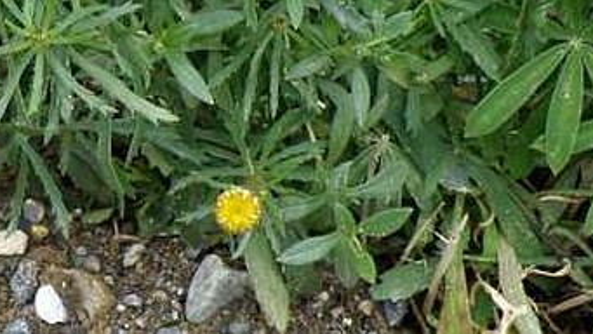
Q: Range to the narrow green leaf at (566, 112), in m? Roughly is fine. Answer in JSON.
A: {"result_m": 0.85}
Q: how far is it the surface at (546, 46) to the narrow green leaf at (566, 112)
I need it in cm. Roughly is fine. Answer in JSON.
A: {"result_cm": 4}
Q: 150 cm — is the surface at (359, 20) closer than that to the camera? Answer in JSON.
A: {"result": true}
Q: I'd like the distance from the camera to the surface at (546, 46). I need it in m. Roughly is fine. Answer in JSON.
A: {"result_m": 0.88}
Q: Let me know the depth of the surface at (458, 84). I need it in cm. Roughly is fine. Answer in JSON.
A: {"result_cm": 93}
